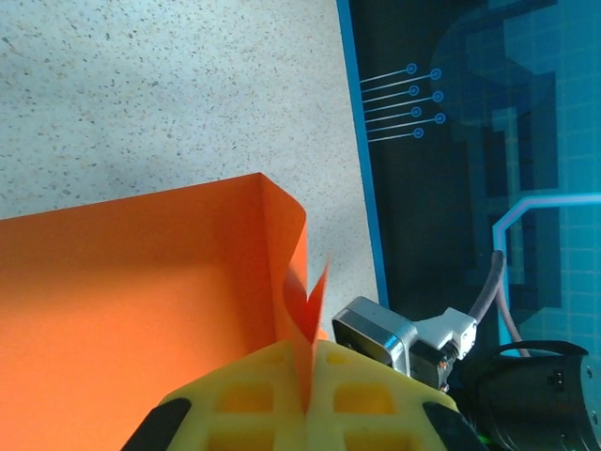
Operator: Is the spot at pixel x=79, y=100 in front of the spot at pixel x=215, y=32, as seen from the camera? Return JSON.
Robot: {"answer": true}
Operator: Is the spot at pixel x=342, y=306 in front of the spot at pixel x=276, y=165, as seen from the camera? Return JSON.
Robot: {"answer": false}
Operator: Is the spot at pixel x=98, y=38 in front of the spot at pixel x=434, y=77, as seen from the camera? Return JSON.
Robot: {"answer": true}
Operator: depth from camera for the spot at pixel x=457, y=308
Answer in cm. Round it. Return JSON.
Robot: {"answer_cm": 70}
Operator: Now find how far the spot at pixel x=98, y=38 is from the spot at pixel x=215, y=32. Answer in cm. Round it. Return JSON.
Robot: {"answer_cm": 13}
